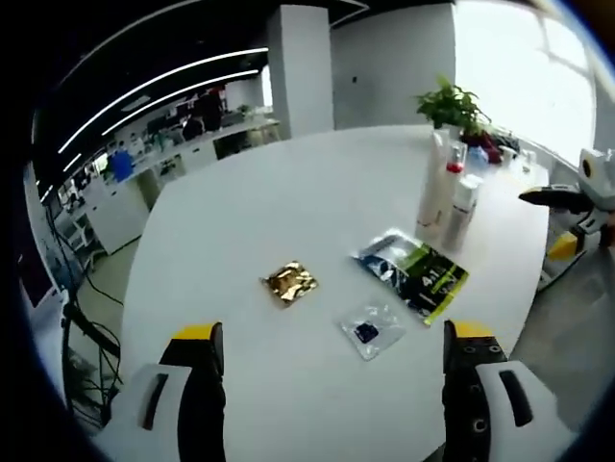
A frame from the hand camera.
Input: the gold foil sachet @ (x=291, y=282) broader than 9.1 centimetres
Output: no
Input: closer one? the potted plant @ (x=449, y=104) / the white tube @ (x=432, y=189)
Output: white tube
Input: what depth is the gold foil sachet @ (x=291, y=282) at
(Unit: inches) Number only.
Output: 11.0
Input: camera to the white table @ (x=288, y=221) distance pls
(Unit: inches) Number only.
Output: 15.5
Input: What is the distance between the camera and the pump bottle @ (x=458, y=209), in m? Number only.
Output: 0.251
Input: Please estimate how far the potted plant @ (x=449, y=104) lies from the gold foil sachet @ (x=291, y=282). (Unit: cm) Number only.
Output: 102.7
